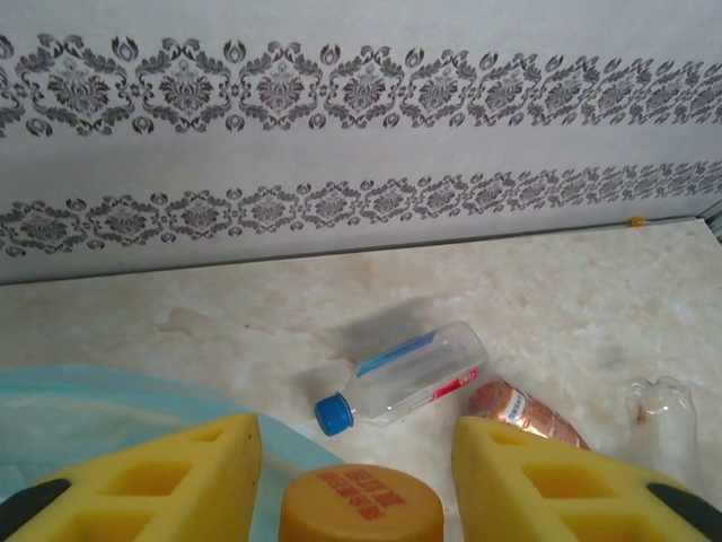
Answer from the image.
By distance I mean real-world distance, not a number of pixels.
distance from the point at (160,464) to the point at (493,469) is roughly 5.3 centimetres
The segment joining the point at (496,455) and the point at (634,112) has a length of 46.1 centimetres.
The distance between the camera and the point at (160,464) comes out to 7.1 centimetres.
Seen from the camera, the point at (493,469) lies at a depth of 6.9 centimetres.
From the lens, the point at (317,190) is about 39.9 centimetres away.
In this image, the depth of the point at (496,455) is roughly 7.2 centimetres.
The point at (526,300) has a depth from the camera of 51.2 centimetres.
